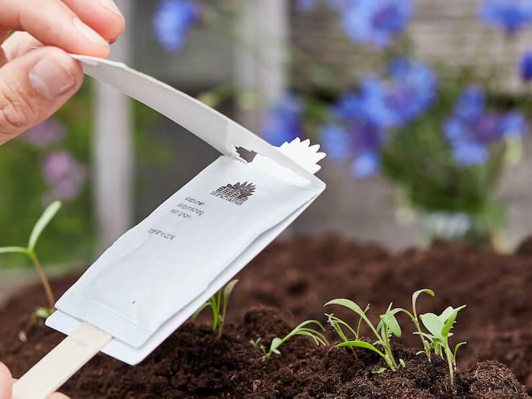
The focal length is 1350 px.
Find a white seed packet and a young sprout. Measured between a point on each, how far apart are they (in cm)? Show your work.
White seed packet: pixel (188, 234), depth ~ 40.7 cm
Young sprout: pixel (30, 255), depth ~ 48.2 cm
Offset across the image ~ 5.8 cm
Depth offset = 48.2 - 40.7 = 7.5 cm
Total distance = sqrt(offset across the image**2 + depth offset**2) = sqrt(5.8**2 + 7.5**2) = 9.5 cm
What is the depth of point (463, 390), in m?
0.404
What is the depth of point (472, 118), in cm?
70.4
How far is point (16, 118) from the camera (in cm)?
40.4
